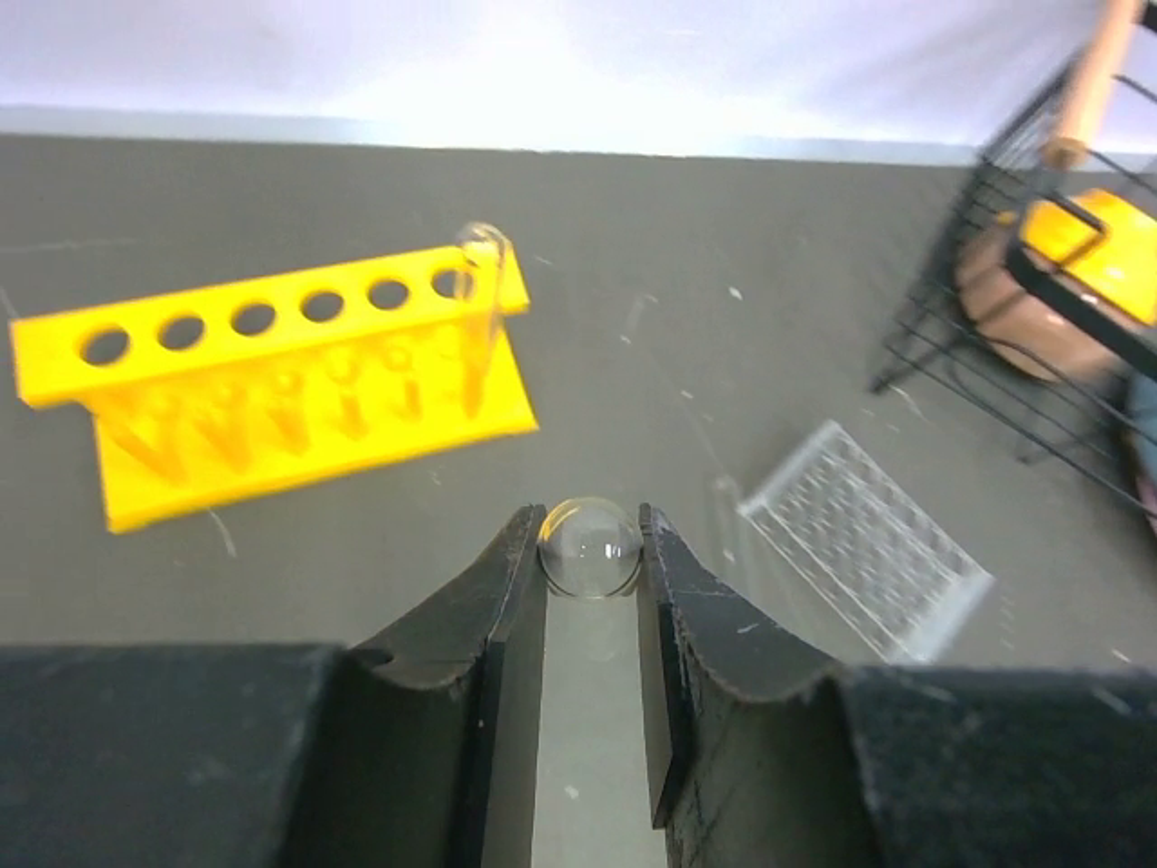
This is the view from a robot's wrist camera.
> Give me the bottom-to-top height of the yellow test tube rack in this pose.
I'd say 3.7 inches.
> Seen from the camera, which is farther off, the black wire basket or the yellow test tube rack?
That's the black wire basket.
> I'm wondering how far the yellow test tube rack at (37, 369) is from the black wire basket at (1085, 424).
approx 25.3 inches
